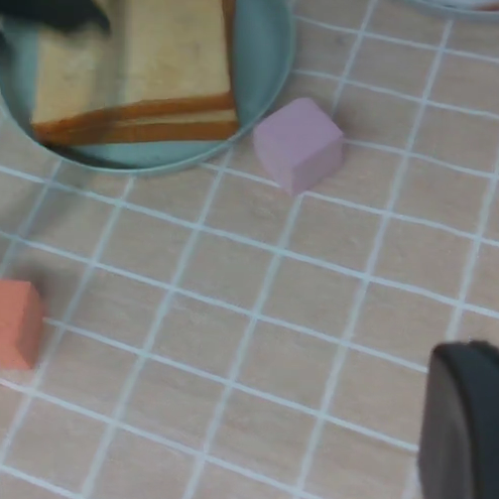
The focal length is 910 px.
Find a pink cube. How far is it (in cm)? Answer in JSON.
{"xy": [298, 137], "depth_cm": 49.5}
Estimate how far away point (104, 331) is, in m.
0.492
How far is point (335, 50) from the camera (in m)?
0.561
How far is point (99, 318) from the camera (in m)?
0.496
